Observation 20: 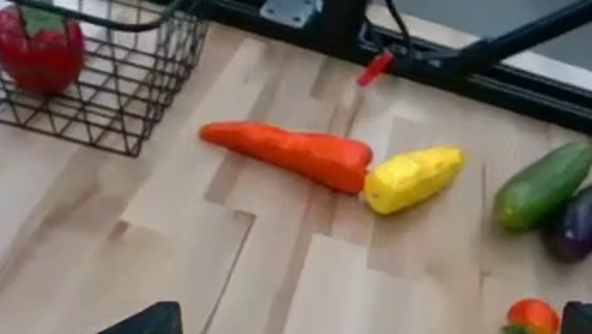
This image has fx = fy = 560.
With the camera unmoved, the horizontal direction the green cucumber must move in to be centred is left.
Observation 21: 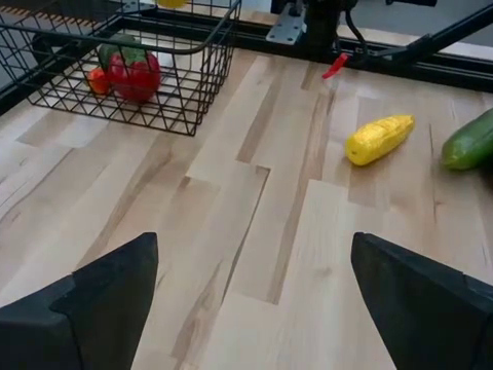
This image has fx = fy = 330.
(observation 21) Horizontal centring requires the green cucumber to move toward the left.
